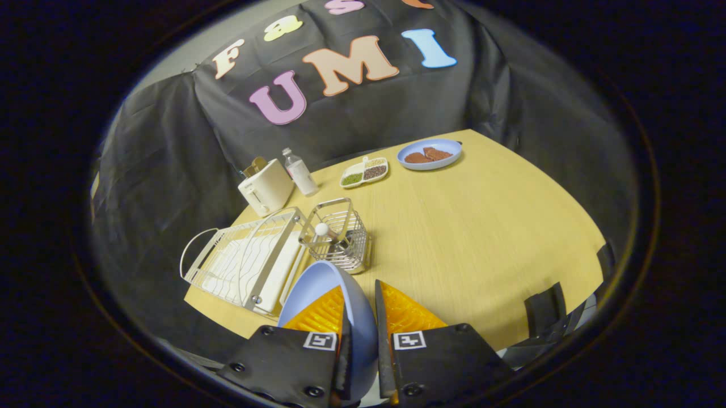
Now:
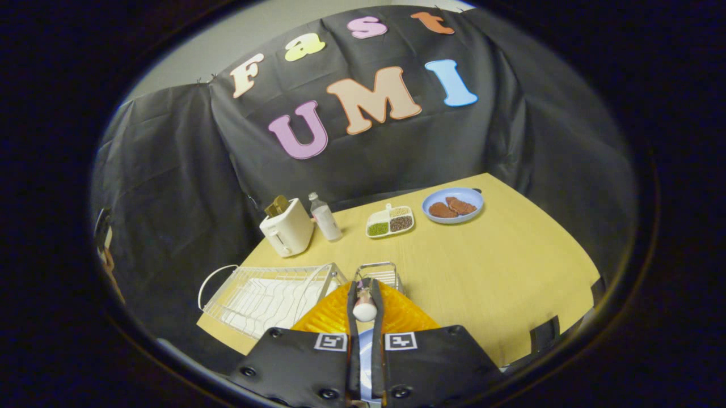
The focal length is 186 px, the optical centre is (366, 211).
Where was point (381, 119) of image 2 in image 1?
[357, 81]
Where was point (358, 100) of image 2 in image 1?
[334, 66]
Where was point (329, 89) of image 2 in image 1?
[305, 59]
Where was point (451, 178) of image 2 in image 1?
[432, 134]
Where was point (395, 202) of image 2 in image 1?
[372, 155]
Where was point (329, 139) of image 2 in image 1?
[308, 103]
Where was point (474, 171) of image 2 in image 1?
[456, 128]
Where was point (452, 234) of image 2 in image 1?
[427, 181]
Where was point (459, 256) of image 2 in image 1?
[432, 201]
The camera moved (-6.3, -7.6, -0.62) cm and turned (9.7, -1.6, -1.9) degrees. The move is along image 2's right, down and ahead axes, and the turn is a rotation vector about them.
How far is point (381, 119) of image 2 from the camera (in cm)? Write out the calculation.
Same point in image 1: (357, 81)
Lens distortion: too large to triangulate
Depth by eye ≈ 70.6 cm
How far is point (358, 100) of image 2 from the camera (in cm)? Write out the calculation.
Same point in image 1: (334, 66)
Lens distortion: too large to triangulate
Depth by eye ≈ 67.3 cm
